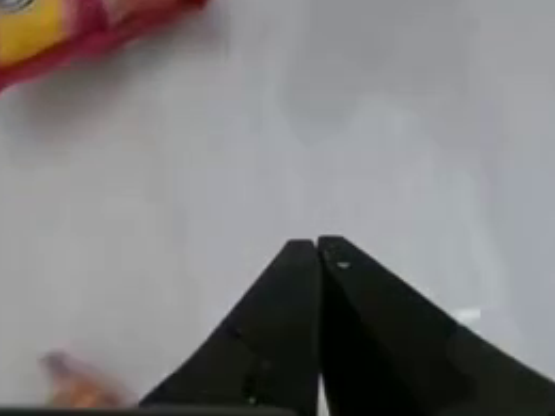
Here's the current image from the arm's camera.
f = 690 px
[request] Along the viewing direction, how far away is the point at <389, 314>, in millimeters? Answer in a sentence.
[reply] In this image, the depth of the point at <389, 314> is roughly 79 millimetres.
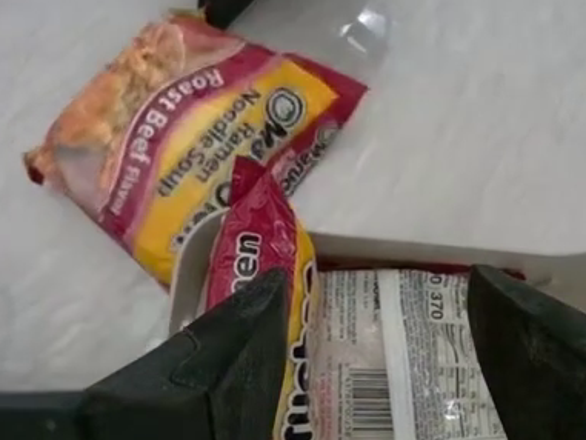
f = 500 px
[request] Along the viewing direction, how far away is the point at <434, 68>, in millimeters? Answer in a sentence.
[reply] In this image, the depth of the point at <434, 68> is roughly 288 millimetres.
